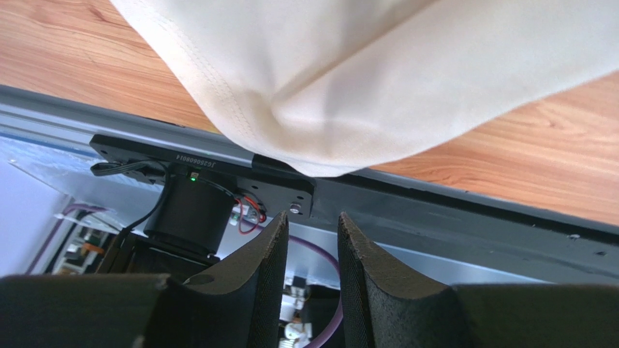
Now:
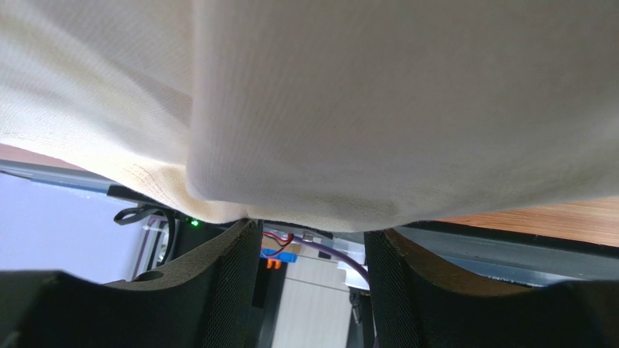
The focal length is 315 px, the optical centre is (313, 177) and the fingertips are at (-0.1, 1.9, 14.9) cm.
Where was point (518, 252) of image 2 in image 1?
[454, 226]
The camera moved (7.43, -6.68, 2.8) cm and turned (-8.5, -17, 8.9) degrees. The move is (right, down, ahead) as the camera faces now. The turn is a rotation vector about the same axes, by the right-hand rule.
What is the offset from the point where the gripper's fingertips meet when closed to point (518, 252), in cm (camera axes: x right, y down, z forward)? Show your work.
Match in image 1: (454, 226)
Lens distortion: small
Corrected for the turn = (454, 226) rotated by (8.5, 17, -8.9) degrees = (590, 149)
Disparity in y = 149 - 252 = -103 px
Pixels from centre = 149 - 177 = -28 px
Depth = (focal length * move down - pixels from centre * move ahead) / disparity = (315 * (-6.68) - (-28) * 2.8) / (-103) = (-2104.2 - (-78.4)) / (-103) = -2025.8 / (-103) = 19.7 cm
Right of the camera = (x - centre x) * depth / focal length = (518 - 313) * 19.7 / 315 = 12.8 cm
Down from the camera = (y - centre y) * depth / focal length = (252 - 177) * 19.7 / 315 = 4.7 cm
From the fingertips = (right, down, depth) - fingertips = (12.8, 4.7, 19.7) - (-0.1, 1.9, 14.9) = (12.9, 2.8, 4.8) cm
Between the fingers? no
